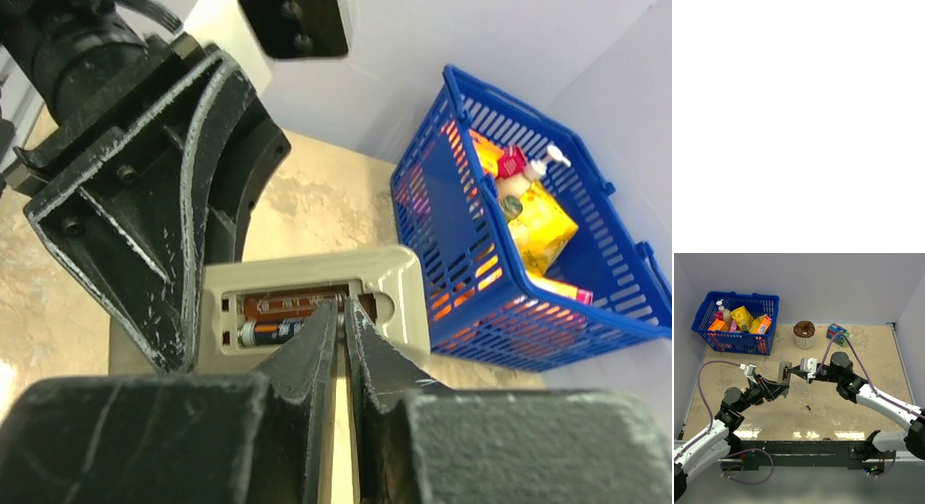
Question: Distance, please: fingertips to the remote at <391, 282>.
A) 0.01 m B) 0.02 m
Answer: B

